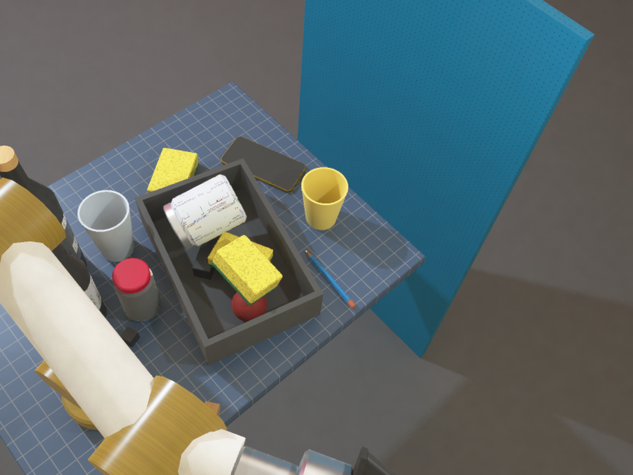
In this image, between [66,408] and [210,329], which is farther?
[210,329]

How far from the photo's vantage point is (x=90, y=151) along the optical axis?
2245mm

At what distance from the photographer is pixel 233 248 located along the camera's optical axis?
1.020 meters

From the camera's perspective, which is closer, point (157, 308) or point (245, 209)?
point (157, 308)

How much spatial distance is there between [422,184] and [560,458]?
36.34 inches

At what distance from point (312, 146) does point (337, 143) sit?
124 millimetres

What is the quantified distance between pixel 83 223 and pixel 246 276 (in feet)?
0.885

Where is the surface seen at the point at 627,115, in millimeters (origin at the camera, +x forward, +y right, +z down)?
(2496, 1192, -468)

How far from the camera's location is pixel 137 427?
1.819ft

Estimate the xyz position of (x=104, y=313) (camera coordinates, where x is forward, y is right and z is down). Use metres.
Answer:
(1.053, -0.342, 0.122)

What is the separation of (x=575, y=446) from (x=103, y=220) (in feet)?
4.676

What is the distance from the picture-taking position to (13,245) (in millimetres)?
598

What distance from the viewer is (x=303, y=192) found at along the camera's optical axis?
3.605 ft

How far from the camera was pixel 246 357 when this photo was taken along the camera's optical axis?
1039 mm

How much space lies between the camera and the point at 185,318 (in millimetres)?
1068

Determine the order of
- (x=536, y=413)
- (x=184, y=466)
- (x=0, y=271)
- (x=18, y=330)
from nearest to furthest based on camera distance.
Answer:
(x=184, y=466)
(x=0, y=271)
(x=18, y=330)
(x=536, y=413)

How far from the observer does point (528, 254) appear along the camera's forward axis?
213.3 centimetres
